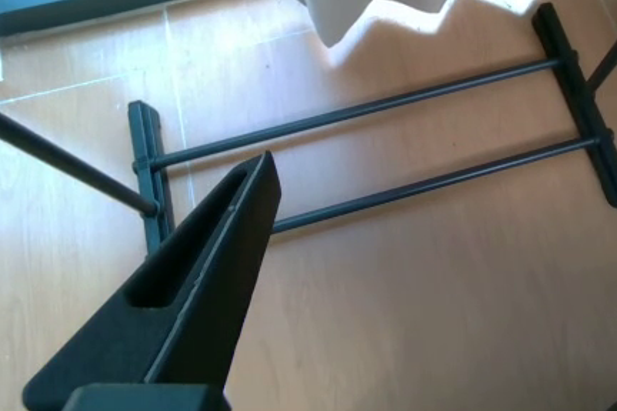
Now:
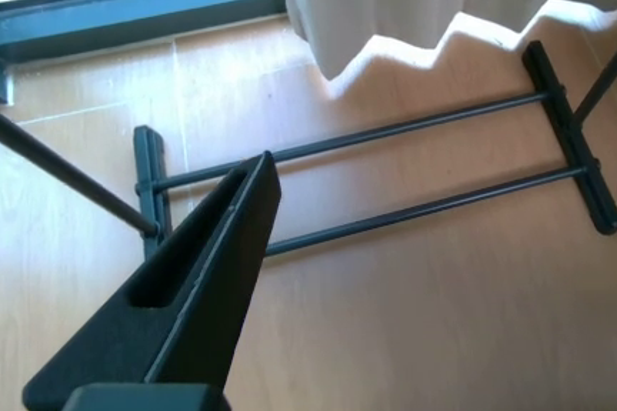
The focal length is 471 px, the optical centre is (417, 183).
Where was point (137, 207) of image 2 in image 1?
[136, 187]
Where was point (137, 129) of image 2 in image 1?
[132, 104]
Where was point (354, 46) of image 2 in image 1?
[355, 11]
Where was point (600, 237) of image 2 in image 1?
[612, 211]
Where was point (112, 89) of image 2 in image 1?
[103, 62]
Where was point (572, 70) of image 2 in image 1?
[585, 35]
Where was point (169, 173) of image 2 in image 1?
[166, 150]
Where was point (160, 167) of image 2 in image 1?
[157, 144]
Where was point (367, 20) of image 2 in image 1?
out of view
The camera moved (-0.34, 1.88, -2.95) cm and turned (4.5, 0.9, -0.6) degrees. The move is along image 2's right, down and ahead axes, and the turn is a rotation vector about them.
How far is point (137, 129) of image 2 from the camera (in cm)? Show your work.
Match in image 1: (132, 104)
Lens distortion: small
With the camera's turn undone = (132, 104) rotated by (-4.5, -0.9, 0.6) degrees = (125, 138)
Shift in x = 125 - 137 = -12 px
Pixels from centre = 125 - 417 = -292 px
Depth = (focal length * move right - pixels from centre * move ahead) / shift = (471 * (-0.34) - (-292) * (-2.95)) / (-12) = (-160.14 - 861.4) / (-12) = -1021.54 / (-12) = 85.1 cm
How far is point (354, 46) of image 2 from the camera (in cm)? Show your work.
Match in image 1: (355, 11)
Lens distortion: small
With the camera's turn undone = (355, 11) rotated by (-4.5, -0.9, 0.6) degrees = (351, 51)
Shift in y = 51 - 46 = 5 px, too small to triangulate
Depth ≈ 89.4 cm
